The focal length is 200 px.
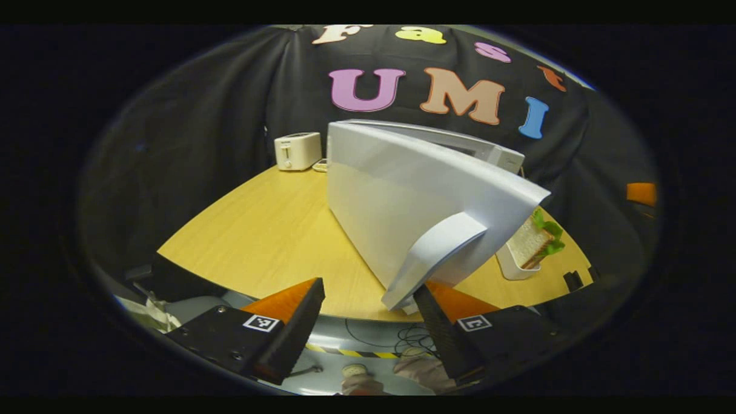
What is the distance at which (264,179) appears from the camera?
58.6cm

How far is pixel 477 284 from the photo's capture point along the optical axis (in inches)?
11.24

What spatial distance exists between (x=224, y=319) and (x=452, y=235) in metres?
0.136

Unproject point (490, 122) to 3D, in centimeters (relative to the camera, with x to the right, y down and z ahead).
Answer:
(53.4, -42.2, 64.3)

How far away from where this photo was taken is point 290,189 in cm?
52.7

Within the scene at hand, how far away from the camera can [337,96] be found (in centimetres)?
69.9

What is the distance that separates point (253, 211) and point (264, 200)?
0.061 m

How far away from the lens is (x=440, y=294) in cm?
11.6

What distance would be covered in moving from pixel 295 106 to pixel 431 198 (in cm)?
87.0

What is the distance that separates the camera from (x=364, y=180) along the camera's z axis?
22.7 centimetres

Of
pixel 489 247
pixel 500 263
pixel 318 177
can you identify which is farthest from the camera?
pixel 318 177

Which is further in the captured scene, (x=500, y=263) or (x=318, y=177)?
(x=318, y=177)

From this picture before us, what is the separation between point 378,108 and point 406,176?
70.7cm

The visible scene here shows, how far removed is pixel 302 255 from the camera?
0.307 metres

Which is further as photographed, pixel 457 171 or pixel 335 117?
pixel 335 117

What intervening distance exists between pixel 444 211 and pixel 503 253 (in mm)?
310

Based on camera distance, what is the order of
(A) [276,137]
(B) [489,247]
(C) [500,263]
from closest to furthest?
(B) [489,247], (C) [500,263], (A) [276,137]

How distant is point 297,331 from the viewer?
7.9cm

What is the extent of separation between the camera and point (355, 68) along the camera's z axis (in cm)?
60.8

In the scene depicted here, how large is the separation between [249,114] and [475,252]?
97.3cm

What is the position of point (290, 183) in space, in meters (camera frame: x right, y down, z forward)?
(-0.244, -0.086, 0.571)

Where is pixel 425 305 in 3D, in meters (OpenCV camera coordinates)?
(0.040, 0.076, 0.113)
